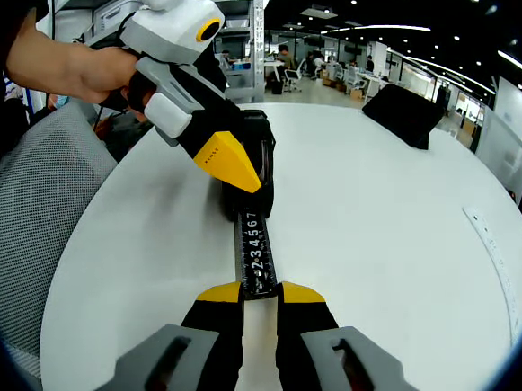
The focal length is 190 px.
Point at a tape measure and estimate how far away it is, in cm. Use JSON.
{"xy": [255, 256], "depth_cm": 12.7}
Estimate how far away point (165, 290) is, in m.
0.12
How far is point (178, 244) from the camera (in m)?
0.16
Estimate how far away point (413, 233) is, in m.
0.16
